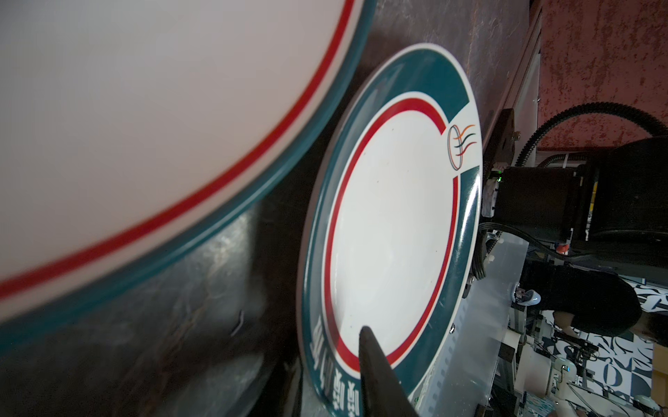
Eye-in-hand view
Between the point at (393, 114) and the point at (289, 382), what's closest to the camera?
the point at (289, 382)
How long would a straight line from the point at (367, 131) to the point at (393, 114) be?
2.2 cm
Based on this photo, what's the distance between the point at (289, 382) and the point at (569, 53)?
57.3 cm
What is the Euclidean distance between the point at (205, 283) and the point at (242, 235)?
1.7 cm
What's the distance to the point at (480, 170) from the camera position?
18.5 cm
